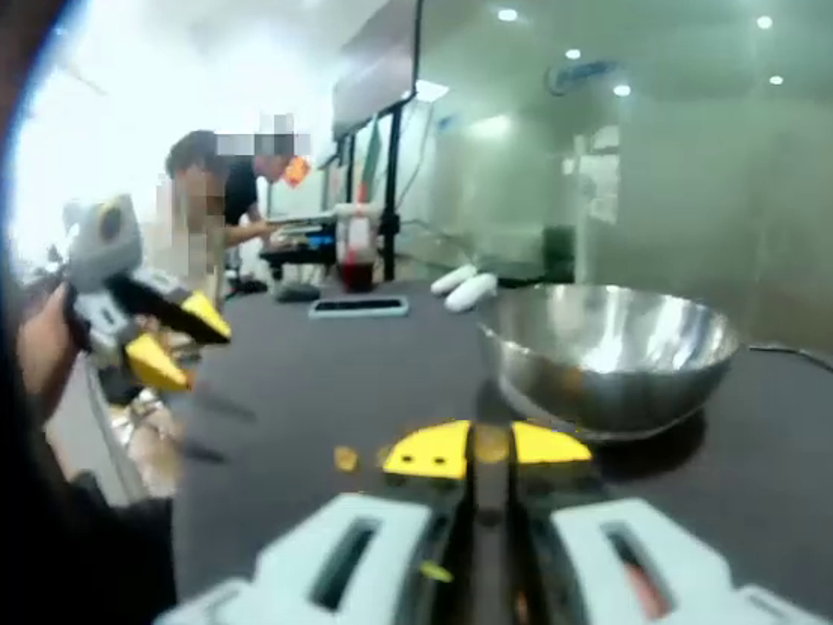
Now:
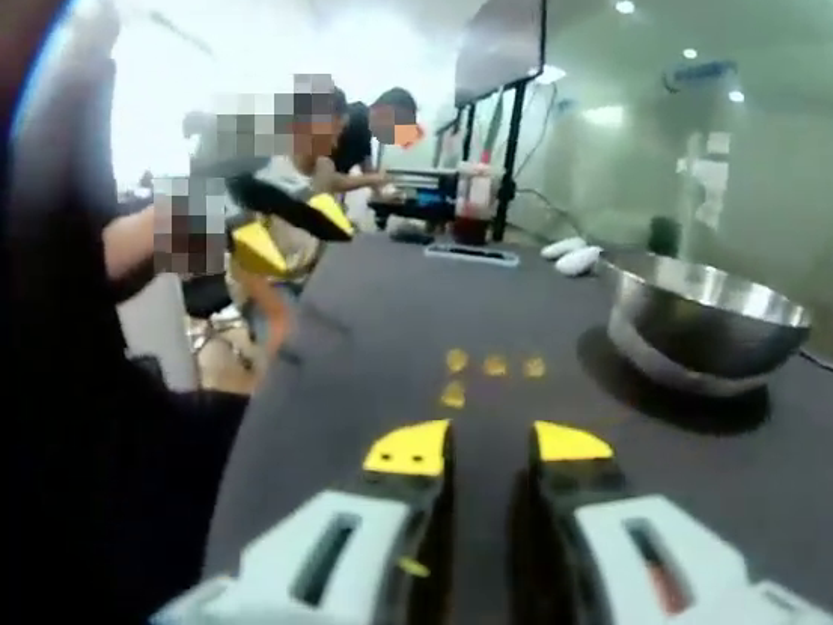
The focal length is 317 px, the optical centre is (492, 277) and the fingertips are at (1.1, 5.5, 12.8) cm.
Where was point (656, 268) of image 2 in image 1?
[547, 304]
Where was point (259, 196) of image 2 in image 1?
[136, 299]
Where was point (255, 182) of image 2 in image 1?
[131, 284]
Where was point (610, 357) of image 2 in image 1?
[510, 414]
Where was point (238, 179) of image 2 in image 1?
[115, 281]
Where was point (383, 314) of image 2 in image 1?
[282, 392]
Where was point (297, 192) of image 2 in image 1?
[171, 293]
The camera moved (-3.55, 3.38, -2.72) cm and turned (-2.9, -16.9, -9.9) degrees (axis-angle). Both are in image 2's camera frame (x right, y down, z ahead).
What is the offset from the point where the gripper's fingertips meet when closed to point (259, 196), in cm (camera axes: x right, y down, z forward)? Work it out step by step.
Same point in image 1: (136, 299)
Lens distortion: too large to triangulate
Estimated depth ≈ 20.9 cm
Right of the camera ≈ -19.7 cm
Down from the camera ≈ -6.9 cm
Offset = (right, down, depth) - fingertips = (-19.7, -6.9, 20.9) - (1.1, 5.5, 12.8) = (-20.8, -12.4, 8.1) cm
Between the fingers? no
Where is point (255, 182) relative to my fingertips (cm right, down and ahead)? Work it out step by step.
Same point in image 1: (131, 284)
Lens distortion: significant, but it mostly cancels in the depth
Corrected for the turn = (131, 284) rotated by (2.9, 16.9, 9.9) degrees = (298, 227)
Disparity in y = 227 - 182 = 45 px
Pixels from centre = 227 - 277 = -50 px
Depth = (focal length · move down - pixels from centre · move ahead) / disparity = (317 · 3.38 - (-50) · (-2.72)) / 45 = (1071.46 - 136) / 45 = 935.46 / 45 = 20.8 cm
Right of the camera ≈ -20.5 cm
Down from the camera ≈ -8.2 cm
Offset = (right, down, depth) - fingertips = (-20.5, -8.2, 20.8) - (1.1, 5.5, 12.8) = (-21.6, -13.7, 8.0) cm
Between the fingers? no
